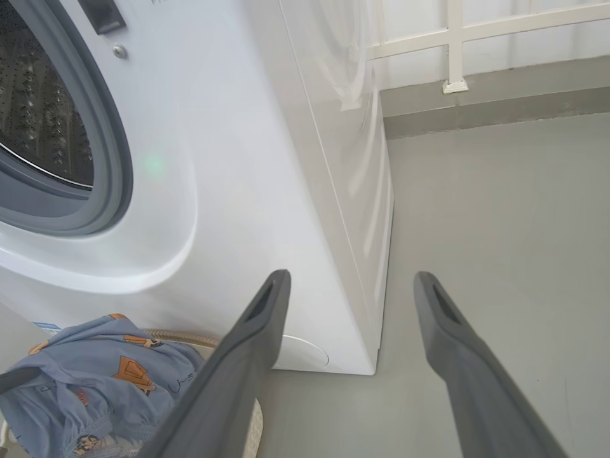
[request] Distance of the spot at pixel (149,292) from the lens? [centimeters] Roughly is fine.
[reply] Around 39 cm
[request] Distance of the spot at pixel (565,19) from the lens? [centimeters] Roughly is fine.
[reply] Around 71 cm
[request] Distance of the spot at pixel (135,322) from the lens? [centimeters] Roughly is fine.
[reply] Around 45 cm
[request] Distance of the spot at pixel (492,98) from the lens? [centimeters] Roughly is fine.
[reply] Around 79 cm
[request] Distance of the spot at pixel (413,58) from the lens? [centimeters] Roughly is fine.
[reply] Around 90 cm
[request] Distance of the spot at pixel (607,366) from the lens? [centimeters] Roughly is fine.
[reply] Around 33 cm
